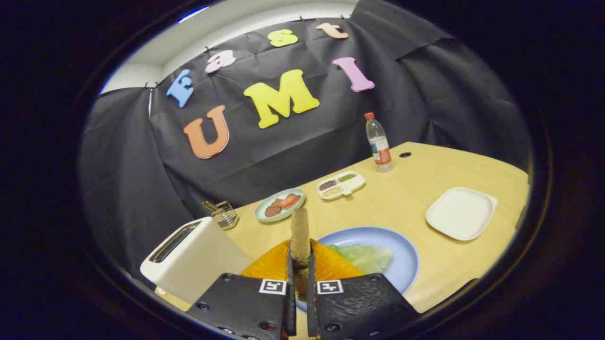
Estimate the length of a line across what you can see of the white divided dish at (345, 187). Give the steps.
Actual span ~ 17.1 cm
Edge pixels: (318, 194), (363, 177)
Span in pixels = sqrt((363 - 318)**2 + (194 - 177)**2) = 48 px
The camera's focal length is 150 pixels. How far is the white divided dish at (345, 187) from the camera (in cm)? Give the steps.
Depth = focal length * actual span / span in pixels = 150 * 17.1 / 48 = 53.4 cm
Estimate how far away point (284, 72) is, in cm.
68.4
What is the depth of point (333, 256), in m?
0.101
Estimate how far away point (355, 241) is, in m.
0.243
